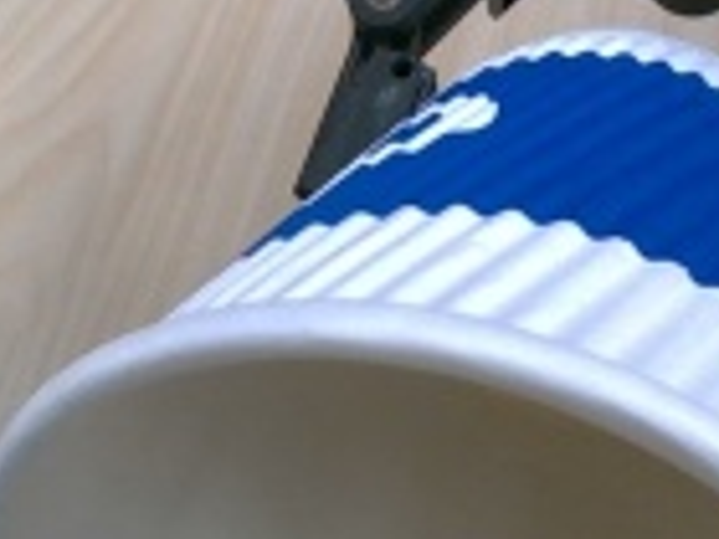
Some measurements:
farther object (pixel (161,264) | pixel (701,284)): pixel (161,264)
pixel (562,238) observed depth: 7.1 centimetres
nearest to cam (pixel (182,74)|pixel (557,264)): pixel (557,264)
range to pixel (53,161): 30.4 centimetres
dist pixel (53,161) to pixel (331,53): 10.2 centimetres
pixel (331,53) camera range: 36.3 centimetres
